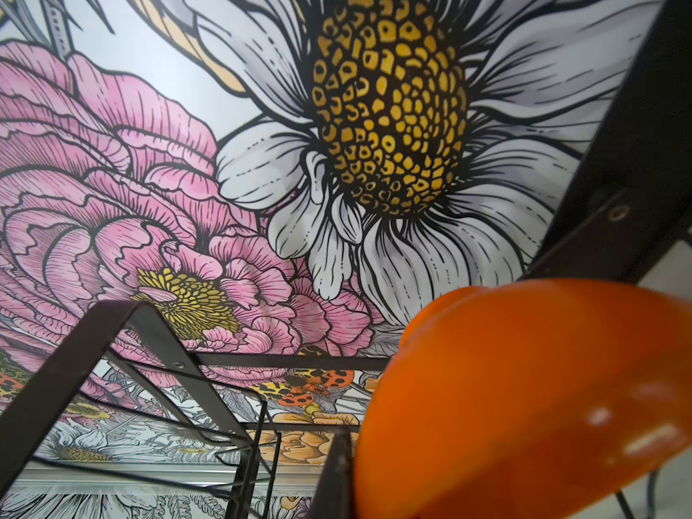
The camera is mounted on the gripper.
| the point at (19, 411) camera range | 94 millimeters. |
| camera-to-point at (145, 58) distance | 143 millimeters. |
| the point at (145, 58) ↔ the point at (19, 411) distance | 140 millimeters. |
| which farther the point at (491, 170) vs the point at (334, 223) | The point at (334, 223). |
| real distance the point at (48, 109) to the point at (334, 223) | 157 millimeters. |
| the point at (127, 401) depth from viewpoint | 410 millimeters. |
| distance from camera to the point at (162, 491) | 580 millimeters. |
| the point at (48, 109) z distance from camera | 162 millimeters. |
